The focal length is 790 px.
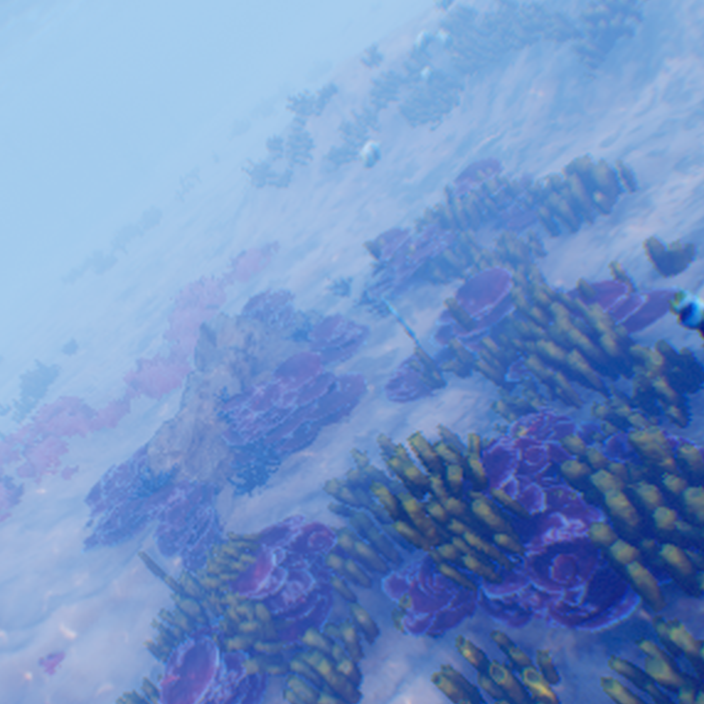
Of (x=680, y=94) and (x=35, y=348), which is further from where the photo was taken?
(x=35, y=348)

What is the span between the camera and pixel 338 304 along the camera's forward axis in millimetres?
17107

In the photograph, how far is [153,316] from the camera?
25.7m

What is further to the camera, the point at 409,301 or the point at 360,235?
the point at 360,235

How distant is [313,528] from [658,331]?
4421mm

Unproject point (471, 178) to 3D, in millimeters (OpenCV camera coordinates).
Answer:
(1997, -3070, 15622)

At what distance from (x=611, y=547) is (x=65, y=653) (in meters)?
8.75

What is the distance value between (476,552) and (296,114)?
21296 millimetres

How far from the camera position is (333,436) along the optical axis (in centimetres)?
1273

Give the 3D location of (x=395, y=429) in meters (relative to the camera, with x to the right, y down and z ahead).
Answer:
(0.55, 1.19, 11.88)

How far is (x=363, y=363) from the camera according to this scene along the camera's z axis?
46.7 ft

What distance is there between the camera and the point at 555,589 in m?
6.91

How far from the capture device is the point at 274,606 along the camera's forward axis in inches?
362

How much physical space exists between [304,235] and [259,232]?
316cm

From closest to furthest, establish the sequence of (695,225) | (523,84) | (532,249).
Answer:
1. (695,225)
2. (532,249)
3. (523,84)

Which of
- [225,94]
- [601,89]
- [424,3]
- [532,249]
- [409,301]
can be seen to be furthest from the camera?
[225,94]

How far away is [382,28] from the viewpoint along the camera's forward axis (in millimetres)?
43184

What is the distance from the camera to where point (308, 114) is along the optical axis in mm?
25014

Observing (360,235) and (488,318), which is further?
(360,235)

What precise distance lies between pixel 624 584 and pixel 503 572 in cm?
102

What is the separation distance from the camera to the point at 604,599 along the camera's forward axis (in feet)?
22.5

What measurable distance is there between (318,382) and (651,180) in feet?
19.4

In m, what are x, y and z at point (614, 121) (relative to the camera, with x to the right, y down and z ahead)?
(4.58, -4.09, 16.38)
